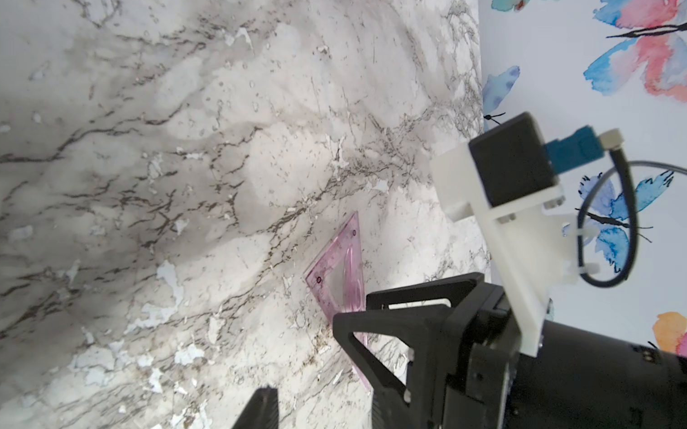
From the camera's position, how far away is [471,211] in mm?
129

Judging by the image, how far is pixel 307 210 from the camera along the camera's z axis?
0.633 feet

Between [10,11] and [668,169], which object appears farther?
[668,169]

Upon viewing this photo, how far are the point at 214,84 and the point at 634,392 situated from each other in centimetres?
20.8

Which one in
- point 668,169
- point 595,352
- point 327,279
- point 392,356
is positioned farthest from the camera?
point 668,169

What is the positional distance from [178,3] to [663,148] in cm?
55.9

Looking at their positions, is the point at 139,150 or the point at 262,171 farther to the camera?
the point at 262,171

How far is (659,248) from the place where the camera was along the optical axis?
43.0 centimetres

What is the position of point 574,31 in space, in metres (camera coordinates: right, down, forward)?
(0.318, -0.237, 0.457)

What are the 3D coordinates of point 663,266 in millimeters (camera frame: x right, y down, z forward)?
(423, 66, 430)

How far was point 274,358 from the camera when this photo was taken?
0.557 feet

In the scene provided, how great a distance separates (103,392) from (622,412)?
0.19 metres

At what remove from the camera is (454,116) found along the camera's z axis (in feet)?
1.29

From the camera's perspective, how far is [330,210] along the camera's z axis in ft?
0.69

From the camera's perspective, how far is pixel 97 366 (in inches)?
4.15

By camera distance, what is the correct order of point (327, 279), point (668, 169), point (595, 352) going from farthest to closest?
point (668, 169)
point (327, 279)
point (595, 352)

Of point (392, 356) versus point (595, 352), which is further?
point (392, 356)

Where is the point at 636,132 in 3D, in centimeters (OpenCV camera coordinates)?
(38.5, -10.1, 43.3)

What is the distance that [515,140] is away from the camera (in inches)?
4.72

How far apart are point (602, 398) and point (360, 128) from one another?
19.5 cm

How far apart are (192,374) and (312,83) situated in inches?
6.63

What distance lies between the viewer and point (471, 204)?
125mm

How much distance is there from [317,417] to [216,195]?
15.2 centimetres
